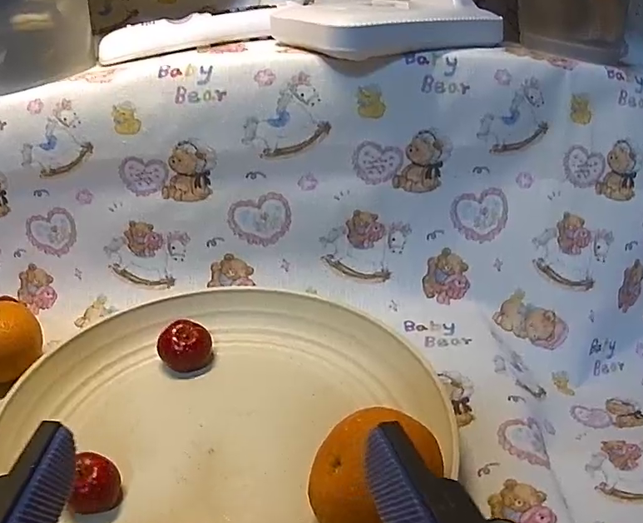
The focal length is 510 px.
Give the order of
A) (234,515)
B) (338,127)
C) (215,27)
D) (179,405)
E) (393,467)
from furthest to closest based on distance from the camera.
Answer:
(215,27) → (338,127) → (179,405) → (234,515) → (393,467)

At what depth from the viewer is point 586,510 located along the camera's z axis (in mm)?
185

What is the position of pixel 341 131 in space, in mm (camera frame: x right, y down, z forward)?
(12, -70, 270)

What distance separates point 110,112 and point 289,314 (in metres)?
0.147

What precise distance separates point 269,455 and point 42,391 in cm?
11.3

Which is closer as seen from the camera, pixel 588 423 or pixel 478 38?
pixel 588 423

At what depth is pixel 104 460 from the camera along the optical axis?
0.580 feet

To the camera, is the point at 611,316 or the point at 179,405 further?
the point at 611,316

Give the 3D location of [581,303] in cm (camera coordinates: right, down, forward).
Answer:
(16.2, 2.3, 28.6)

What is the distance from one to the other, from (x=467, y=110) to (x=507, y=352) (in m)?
0.135

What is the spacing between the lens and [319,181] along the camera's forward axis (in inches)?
11.21

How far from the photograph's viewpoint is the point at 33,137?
254mm

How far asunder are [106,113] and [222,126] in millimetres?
65

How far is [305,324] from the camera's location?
0.261 m

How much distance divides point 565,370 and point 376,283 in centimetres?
13.3

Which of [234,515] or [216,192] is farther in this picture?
[216,192]

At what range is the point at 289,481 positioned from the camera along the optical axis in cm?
19.1

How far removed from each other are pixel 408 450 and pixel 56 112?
0.255 metres

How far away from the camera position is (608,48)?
10.53 inches

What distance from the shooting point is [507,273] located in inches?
11.86

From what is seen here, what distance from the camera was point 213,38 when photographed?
292mm

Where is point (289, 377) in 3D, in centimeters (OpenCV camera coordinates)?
(-1.4, 5.5, 24.1)

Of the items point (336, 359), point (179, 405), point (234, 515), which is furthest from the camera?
point (336, 359)
